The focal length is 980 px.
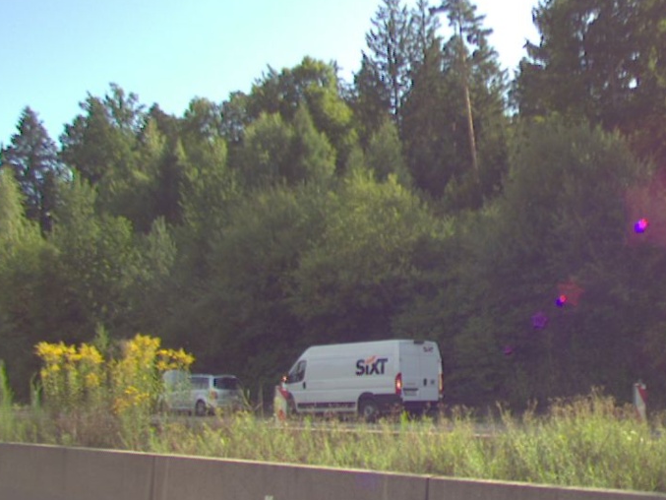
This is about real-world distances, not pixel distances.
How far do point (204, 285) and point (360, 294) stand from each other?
16.9 m

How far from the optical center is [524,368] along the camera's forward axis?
33750mm

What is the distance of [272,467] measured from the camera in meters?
7.76

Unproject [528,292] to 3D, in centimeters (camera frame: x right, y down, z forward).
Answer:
(665, 139, 3287)

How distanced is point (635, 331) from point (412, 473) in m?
25.0

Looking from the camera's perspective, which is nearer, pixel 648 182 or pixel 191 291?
pixel 648 182

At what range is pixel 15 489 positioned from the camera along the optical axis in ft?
35.9

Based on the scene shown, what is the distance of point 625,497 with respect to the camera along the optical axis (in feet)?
17.2

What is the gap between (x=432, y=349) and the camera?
3052 centimetres

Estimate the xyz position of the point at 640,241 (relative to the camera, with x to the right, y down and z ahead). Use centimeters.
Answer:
(970, -31, 3024)

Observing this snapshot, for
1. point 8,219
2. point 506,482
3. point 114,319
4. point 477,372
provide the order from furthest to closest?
point 8,219 → point 114,319 → point 477,372 → point 506,482

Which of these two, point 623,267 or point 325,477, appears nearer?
point 325,477

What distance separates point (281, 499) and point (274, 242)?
1445 inches

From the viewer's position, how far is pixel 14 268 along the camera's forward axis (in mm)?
65200

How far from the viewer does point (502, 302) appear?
34889 millimetres

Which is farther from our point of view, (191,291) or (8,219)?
(8,219)

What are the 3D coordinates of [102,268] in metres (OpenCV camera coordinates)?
(-14.32, 1.27, 64.80)

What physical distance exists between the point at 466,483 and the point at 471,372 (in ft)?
93.6

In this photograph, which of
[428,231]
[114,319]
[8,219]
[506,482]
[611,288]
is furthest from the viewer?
[8,219]

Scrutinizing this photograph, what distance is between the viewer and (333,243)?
131 ft

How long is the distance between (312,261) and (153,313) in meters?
19.5

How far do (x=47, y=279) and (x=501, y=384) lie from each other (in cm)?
3619

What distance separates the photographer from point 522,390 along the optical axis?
32424mm
